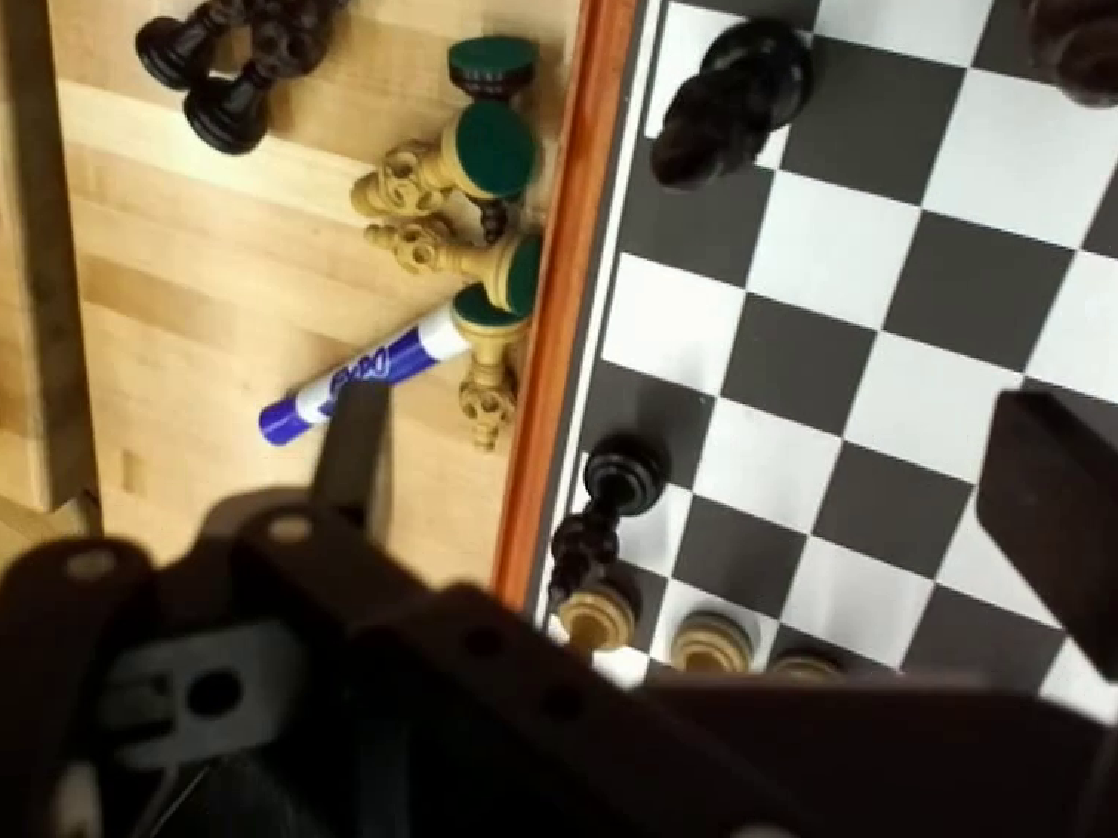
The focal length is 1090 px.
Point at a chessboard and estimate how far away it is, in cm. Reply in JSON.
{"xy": [976, 240], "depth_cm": 29.2}
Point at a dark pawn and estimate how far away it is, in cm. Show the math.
Position in the image: (739, 99)
Edges: (690, 79), (765, 136)
Size in pixels = sqrt((765 - 690)**2 + (136 - 79)**2) = 94 px
True size ~ 2.2 cm
Depth = focal length * true size / size in pixels = 1090 * 2.2 / 94 = 25.5 cm
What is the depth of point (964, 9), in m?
0.269
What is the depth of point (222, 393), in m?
0.476
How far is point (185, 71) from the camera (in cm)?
38.4
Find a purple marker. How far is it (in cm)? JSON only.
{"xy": [430, 339], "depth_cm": 38.7}
